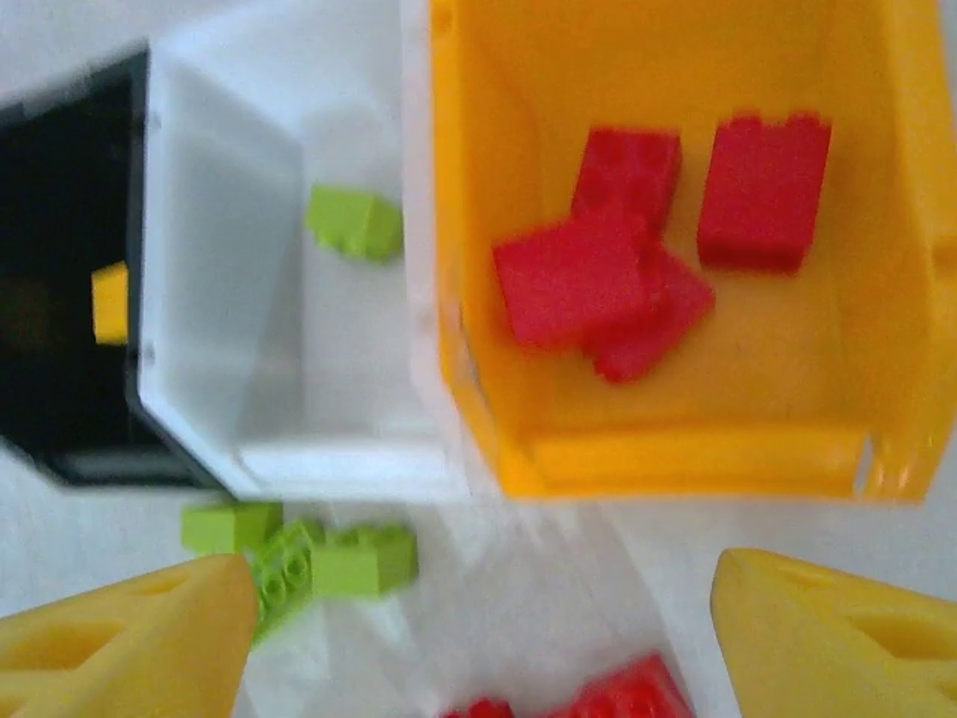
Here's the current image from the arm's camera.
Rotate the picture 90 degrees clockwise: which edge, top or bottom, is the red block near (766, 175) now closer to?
Bottom.

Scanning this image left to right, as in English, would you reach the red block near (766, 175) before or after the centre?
After.

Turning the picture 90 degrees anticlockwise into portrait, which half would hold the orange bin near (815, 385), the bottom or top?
Top.

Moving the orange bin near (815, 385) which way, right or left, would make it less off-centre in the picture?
Left.

